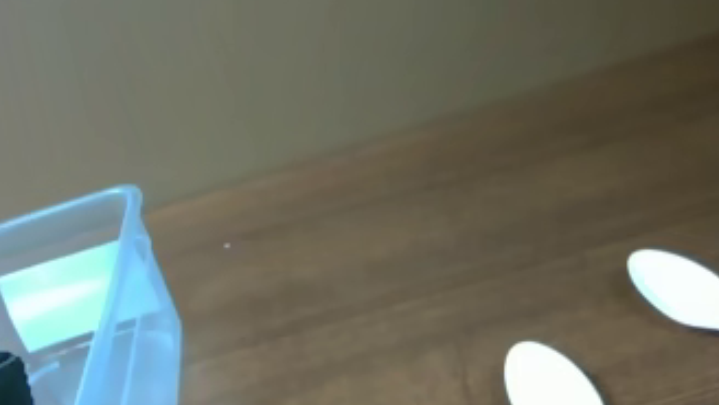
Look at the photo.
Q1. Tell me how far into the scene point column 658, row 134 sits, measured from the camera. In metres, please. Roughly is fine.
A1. 0.52 metres

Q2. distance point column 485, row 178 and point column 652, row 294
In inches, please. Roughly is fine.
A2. 7 inches

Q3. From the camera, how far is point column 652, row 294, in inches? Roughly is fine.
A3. 14 inches

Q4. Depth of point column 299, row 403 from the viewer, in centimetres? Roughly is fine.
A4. 38 centimetres

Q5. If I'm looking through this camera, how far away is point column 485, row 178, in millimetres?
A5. 533 millimetres

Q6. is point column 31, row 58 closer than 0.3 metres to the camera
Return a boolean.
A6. false

